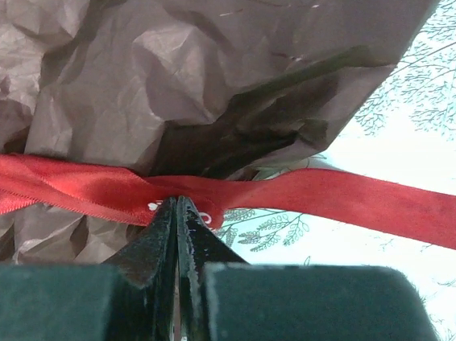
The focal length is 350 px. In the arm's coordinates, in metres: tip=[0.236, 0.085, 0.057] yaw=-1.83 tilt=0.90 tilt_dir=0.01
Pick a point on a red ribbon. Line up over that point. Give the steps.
Red ribbon: pixel (9, 182)
Spot straight below the gripper: (208, 192)
Error right in the image ≈ -0.072 m
Error up in the image ≈ 0.011 m
Image right, in the arm's axes = (cos(yaw), sin(yaw)) = (cos(-1.83), sin(-1.83)) = (-0.256, -0.967)
Image up, in the arm's axes = (-sin(yaw), cos(yaw)) = (0.967, -0.256)
Move = error right * image right + error up * image up = -0.072 * (-0.256, -0.967) + 0.011 * (0.967, -0.256) = (0.029, 0.067) m
New position = tip + move = (0.236, 0.085) + (0.029, 0.067) = (0.265, 0.152) m
Distance to move = sqrt(0.029^2 + 0.067^2) = 0.073 m
Already lined up (within 0.02 m)? 0.073 >= 0.02, so no
